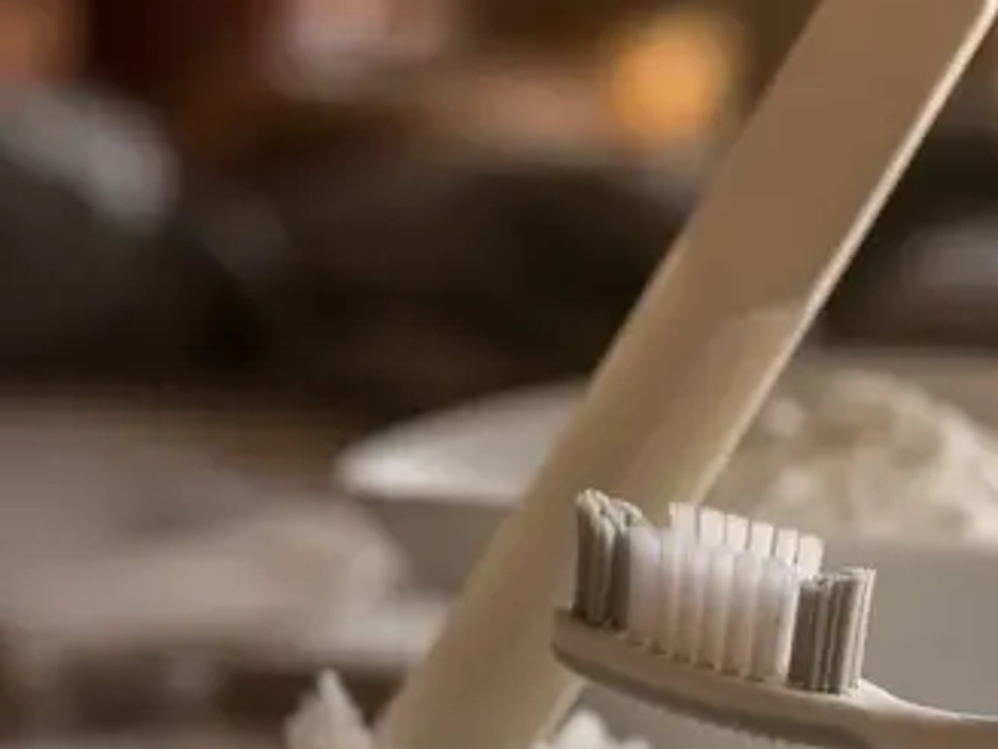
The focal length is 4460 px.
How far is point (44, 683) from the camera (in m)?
0.691
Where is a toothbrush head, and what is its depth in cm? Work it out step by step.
Position in the image: (722, 595)
Opposite edges: (579, 549), (865, 640)
Span in pixels = sqrt((865 - 579)**2 + (640 - 549)**2) = 300 px
True span ~ 2.9 cm
Depth = focal length * true span / span in pixels = 4460 * 2.9 / 300 = 43.1 cm
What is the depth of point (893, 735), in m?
0.415
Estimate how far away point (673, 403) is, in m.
0.487
